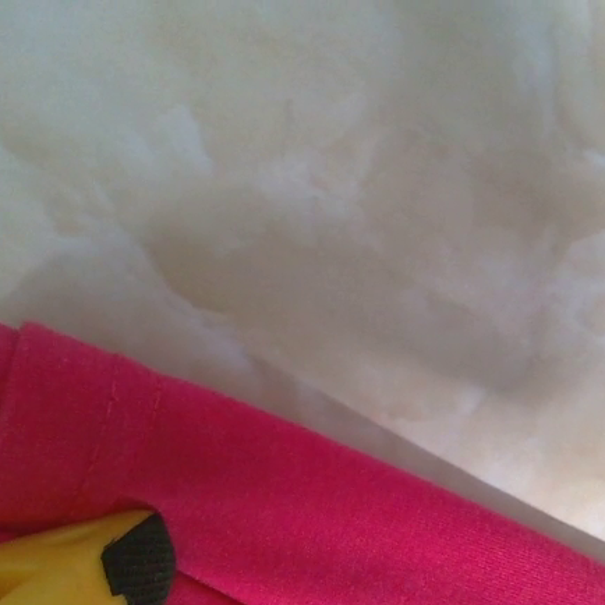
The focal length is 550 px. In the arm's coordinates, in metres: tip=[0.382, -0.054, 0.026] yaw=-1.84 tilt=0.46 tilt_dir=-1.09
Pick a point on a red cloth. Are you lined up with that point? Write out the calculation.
Red cloth: pixel (324, 558)
Spot straight below the gripper: (368, 511)
Error right in the picture ≈ -0.009 m
Error up in the picture ≈ -0.008 m
Picture right, in the arm's axes = (cos(yaw), sin(yaw)) = (cos(-1.84), sin(-1.84)) = (-0.266, -0.964)
Picture up, in the arm's axes = (-sin(yaw), cos(yaw)) = (0.964, -0.266)
Move = error right × picture right + error up × picture up = -0.009 × (-0.266, -0.964) + (-0.008) × (0.964, -0.266) = (-0.005, 0.011) m
Target = tip + move = (0.382, -0.054) + (-0.005, 0.011) = (0.377, -0.043) m
Length of the move = √((-0.005)² + 0.011²) = 0.012 m
Lined up (within 0.02 m)? 0.012 < 0.02, so yes
